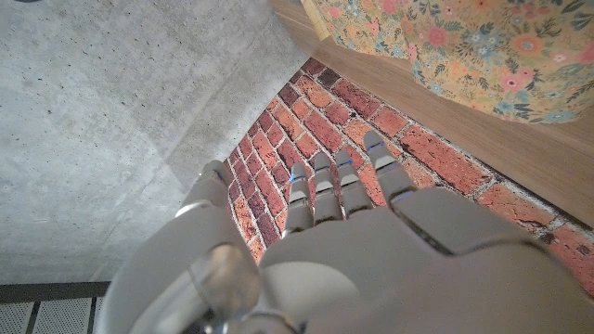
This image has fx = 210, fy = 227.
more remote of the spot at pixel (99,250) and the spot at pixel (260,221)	spot at pixel (99,250)
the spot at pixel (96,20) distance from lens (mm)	584
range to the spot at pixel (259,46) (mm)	819
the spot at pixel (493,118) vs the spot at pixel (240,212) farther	spot at pixel (240,212)
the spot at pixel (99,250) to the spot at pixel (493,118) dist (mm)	1480
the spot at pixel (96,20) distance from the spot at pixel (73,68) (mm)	150
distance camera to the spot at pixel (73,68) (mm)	615
